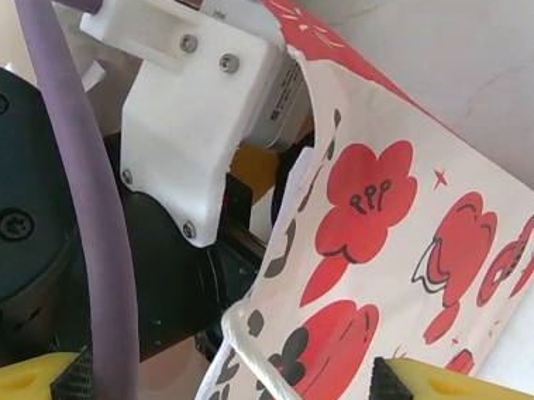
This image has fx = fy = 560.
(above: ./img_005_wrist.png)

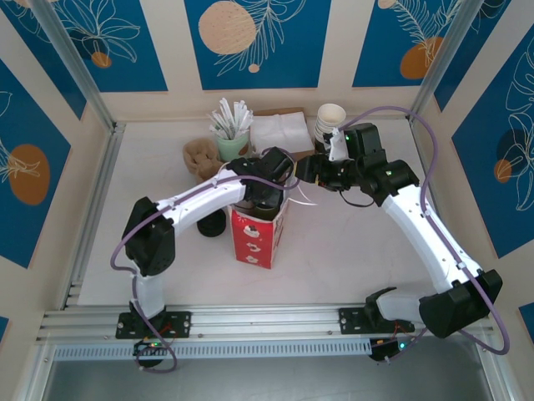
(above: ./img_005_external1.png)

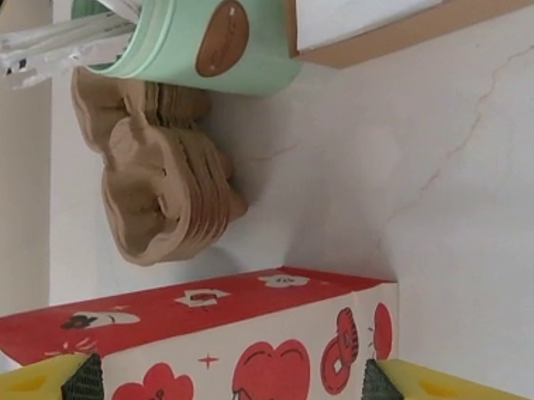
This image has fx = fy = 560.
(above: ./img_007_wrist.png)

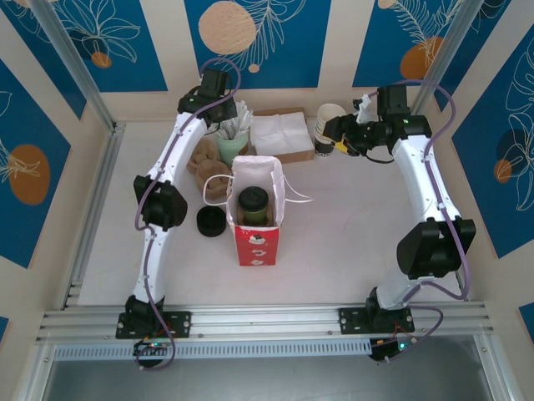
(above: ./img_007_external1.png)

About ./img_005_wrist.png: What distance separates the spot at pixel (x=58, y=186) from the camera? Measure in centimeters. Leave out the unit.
9.9

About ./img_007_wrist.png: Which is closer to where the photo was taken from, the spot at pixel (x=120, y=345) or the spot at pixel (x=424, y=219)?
spot at pixel (x=120, y=345)

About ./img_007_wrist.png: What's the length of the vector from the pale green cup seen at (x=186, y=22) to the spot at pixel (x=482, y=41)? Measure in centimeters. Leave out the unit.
18.7

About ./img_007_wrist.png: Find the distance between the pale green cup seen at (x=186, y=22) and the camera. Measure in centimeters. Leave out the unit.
35.8

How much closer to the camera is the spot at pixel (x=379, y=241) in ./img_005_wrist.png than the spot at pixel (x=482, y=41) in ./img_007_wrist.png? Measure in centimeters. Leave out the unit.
18.2

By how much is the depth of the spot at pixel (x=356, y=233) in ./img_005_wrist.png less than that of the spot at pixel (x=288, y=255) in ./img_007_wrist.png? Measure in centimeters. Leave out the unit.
30.8

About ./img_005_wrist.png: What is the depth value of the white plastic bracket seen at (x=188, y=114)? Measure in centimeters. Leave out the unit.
16.6

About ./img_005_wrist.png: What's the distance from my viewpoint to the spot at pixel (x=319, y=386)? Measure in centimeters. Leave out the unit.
17.3

